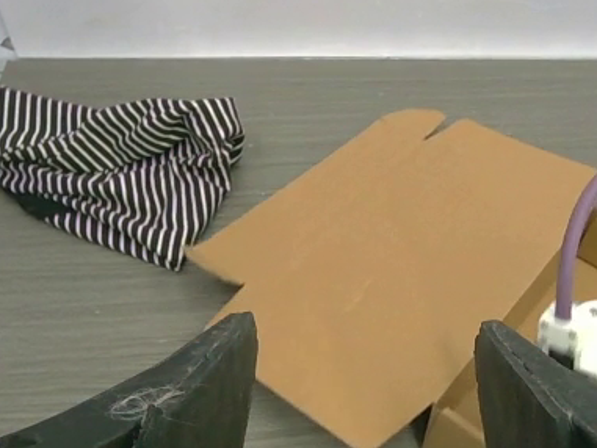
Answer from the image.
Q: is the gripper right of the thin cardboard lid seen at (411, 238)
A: no
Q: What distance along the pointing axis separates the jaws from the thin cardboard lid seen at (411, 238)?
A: 24.6 centimeters
